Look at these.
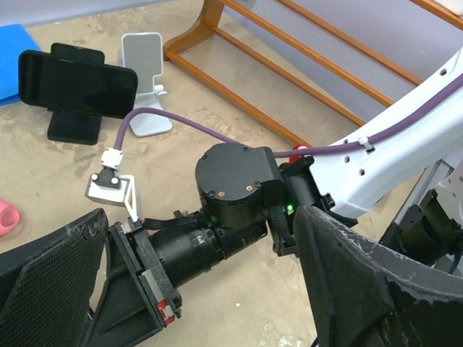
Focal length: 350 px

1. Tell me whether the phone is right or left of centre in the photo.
left
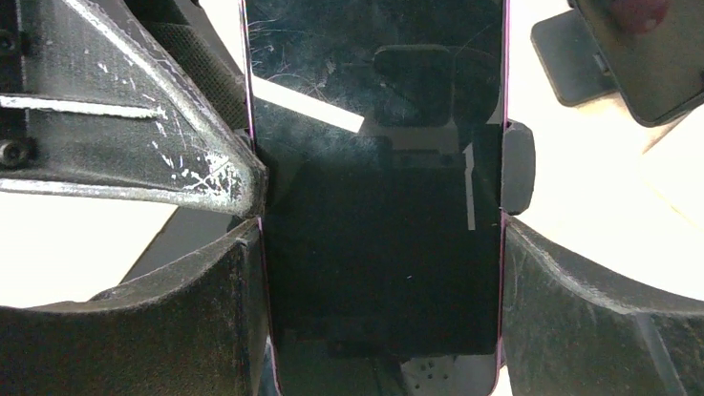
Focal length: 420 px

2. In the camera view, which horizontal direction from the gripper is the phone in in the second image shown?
right
